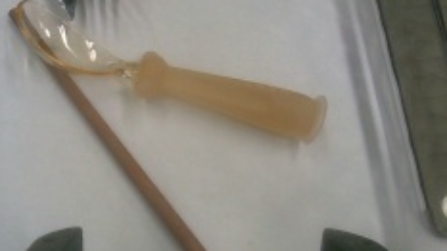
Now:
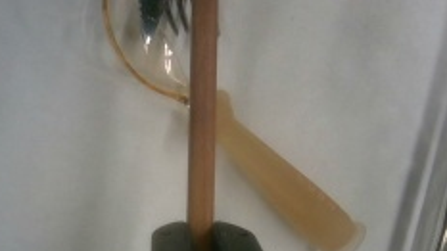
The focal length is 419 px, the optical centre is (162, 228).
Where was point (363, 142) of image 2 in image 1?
[295, 43]
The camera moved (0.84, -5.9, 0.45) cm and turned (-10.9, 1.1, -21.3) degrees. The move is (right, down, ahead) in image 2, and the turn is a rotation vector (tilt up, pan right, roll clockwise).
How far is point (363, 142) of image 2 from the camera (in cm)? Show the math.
Same point in image 1: (295, 43)
Lens distortion: small
With the camera's turn undone = (295, 43) rotated by (10.9, -1.1, 21.3) degrees = (377, 10)
Shift in y = 10 − 142 = -132 px
Pixels from centre = 10 − 228 = -218 px
Depth = (focal length × move down − pixels from centre × move ahead) / shift = (419 × (-5.9) − (-218) × 0.45) / (-132) = (-2472.1 − (-98.1)) / (-132) = -2374 / (-132) = 18.0 cm
